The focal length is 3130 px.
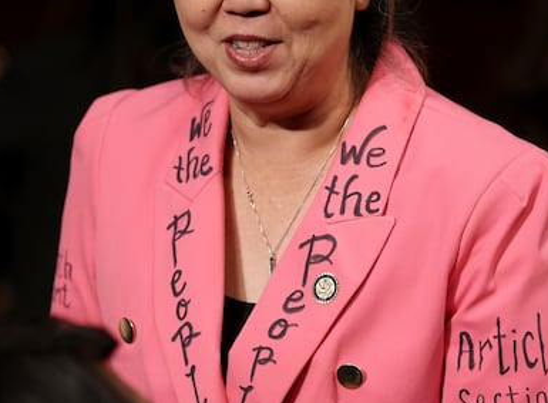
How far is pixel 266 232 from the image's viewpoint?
14.5 ft

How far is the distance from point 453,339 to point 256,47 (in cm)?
46

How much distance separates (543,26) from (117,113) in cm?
222

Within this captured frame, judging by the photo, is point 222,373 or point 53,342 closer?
point 53,342

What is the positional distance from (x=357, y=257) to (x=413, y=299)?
0.36 ft

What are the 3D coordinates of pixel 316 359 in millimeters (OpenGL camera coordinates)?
(56, -207, -4099)

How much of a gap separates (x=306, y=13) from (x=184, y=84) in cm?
66

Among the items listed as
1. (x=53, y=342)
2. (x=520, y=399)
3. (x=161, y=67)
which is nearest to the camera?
(x=53, y=342)

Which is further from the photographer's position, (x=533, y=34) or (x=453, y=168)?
(x=533, y=34)

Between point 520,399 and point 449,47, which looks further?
point 449,47

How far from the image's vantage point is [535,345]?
4.01 meters

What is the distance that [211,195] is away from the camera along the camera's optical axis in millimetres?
4453

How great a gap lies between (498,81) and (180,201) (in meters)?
2.58

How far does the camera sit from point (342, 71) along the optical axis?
4.37 meters

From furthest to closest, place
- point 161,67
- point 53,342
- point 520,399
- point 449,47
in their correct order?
point 449,47, point 161,67, point 520,399, point 53,342

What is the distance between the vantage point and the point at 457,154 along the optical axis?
4079 mm

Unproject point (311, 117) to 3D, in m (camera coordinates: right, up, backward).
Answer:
(0.05, 0.12, -4.40)

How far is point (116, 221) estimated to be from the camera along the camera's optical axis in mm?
4488

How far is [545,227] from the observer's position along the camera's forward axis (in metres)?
4.00

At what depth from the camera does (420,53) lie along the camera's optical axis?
4.50m

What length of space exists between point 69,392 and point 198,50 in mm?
1204

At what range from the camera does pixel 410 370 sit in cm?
404

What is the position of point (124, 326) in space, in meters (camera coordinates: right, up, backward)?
(-0.21, -0.18, -4.38)
